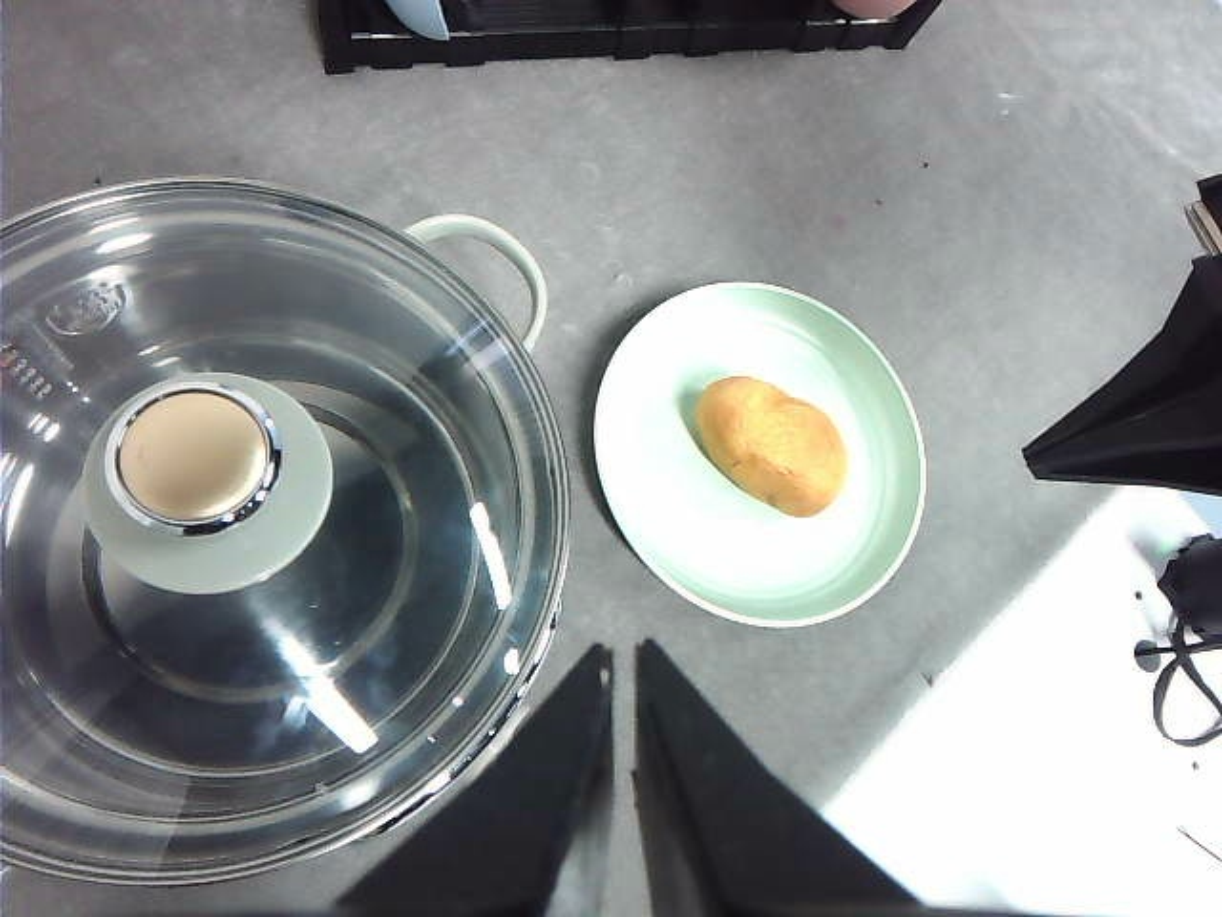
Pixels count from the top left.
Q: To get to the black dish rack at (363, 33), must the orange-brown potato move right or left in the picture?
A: left
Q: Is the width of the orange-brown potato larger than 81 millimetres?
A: no
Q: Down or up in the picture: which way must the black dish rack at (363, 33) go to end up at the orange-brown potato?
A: down
